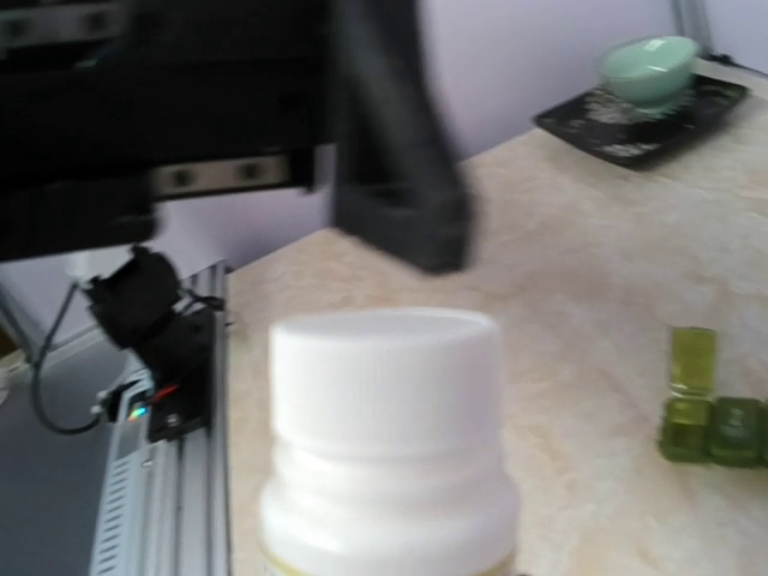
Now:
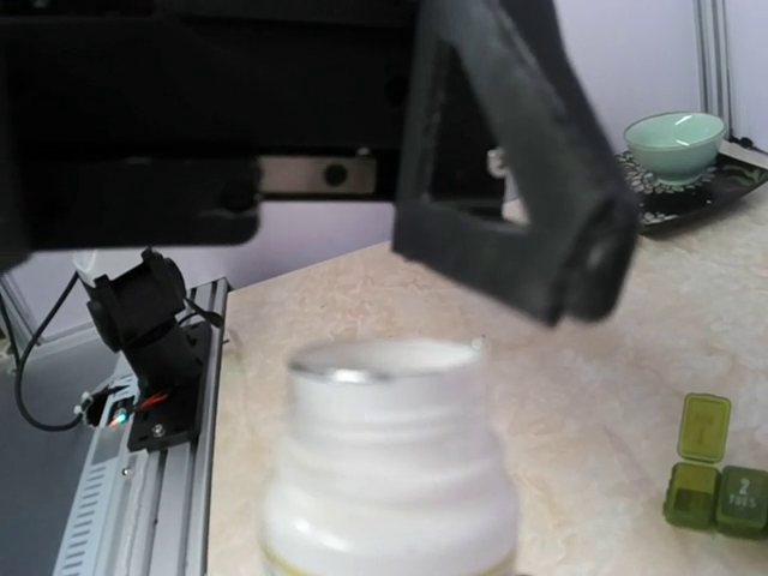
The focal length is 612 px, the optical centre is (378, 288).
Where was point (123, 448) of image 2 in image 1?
[141, 441]
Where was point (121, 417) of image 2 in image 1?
[138, 410]
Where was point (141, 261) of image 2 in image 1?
[130, 257]
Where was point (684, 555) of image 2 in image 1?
[683, 488]
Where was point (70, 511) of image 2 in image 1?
[99, 508]
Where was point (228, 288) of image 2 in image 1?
[226, 270]
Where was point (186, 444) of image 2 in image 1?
[201, 429]
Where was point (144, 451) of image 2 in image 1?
[163, 441]
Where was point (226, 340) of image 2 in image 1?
[229, 322]
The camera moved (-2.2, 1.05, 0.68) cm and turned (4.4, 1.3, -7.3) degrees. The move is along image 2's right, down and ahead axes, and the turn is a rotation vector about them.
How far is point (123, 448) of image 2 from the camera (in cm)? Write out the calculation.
Match in image 1: (141, 441)
Lens distortion: too large to triangulate
Estimated depth ≈ 53.4 cm
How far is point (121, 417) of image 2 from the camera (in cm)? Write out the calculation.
Match in image 1: (138, 410)
Lens distortion: too large to triangulate
Estimated depth ≈ 58.3 cm
